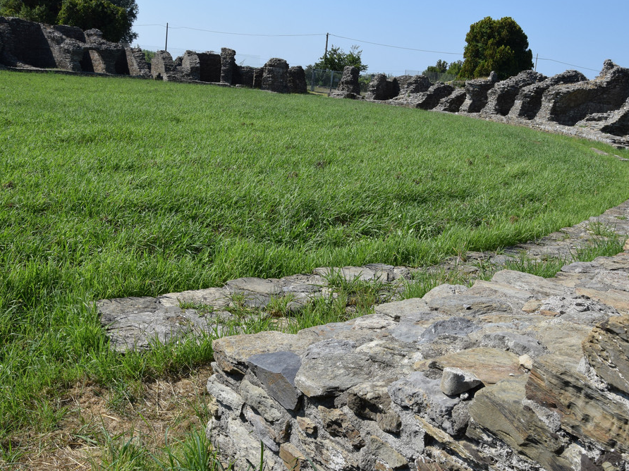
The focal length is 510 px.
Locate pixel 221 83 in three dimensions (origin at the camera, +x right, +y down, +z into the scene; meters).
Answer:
(-4.81, -7.89, 26.30)

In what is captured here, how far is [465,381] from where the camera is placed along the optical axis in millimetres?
1487

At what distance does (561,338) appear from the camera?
1685 millimetres

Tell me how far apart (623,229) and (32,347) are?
6.02 m

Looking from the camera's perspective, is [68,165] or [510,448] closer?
[510,448]

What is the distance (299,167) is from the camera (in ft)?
23.2

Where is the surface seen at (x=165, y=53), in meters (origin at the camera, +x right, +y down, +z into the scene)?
(-7.73, -9.42, 26.30)

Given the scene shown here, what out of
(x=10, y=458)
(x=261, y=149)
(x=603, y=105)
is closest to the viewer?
(x=10, y=458)

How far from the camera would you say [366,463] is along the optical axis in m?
1.65

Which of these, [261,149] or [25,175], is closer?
[25,175]

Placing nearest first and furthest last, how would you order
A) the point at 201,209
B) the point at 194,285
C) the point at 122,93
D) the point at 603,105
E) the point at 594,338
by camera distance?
the point at 594,338 < the point at 194,285 < the point at 201,209 < the point at 122,93 < the point at 603,105

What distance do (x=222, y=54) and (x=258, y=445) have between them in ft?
91.0

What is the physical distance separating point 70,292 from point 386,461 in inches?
90.2

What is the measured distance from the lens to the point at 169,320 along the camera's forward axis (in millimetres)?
2992

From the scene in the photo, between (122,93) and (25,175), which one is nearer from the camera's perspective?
(25,175)

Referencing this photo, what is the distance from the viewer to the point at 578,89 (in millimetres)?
21146

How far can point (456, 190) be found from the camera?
274 inches

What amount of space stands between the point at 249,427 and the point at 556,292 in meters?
1.90

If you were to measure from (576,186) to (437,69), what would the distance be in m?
57.6

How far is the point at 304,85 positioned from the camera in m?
29.3

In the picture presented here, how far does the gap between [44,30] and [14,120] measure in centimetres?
2320

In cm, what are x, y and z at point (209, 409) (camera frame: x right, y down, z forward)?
(-46, 76, 225)

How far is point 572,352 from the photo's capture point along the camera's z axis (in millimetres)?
1487
